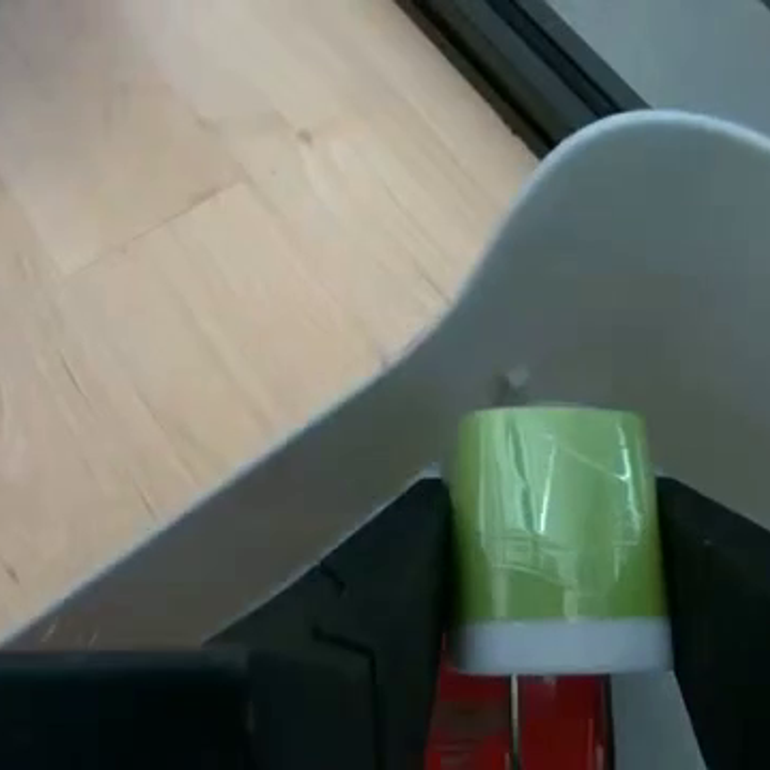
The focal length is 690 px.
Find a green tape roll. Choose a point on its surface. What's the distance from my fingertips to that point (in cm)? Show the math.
Where the fingertips would meet: at (544, 505), depth ≈ 10.9 cm
Green tape roll: at (552, 480), depth ≈ 9.0 cm
Ahead = object depth - fingertip depth = 9.0 - 10.9 = -1.9 cm
Right of the fingertips ≈ -0.1 cm
Down from the fingertips ≈ -0.7 cm
Straight-line distance = sqrt(ahead^2 + right^2 + down^2) = sqrt((-1.9)^2 + (-0.1)^2 + (-0.7)^2) = 2.0 cm
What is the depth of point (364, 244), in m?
0.161
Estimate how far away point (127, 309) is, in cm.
15.2
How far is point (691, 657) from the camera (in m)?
0.086
